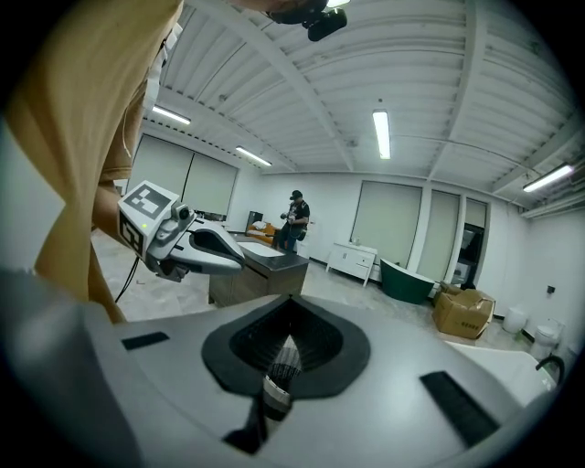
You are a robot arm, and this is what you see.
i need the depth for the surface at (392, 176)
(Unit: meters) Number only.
2.93
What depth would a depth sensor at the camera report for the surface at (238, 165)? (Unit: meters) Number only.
4.96
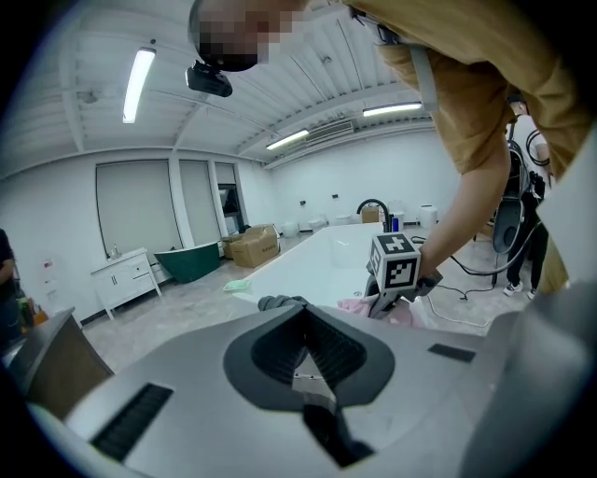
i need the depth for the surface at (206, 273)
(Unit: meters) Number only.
2.38
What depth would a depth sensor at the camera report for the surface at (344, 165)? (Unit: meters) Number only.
3.70
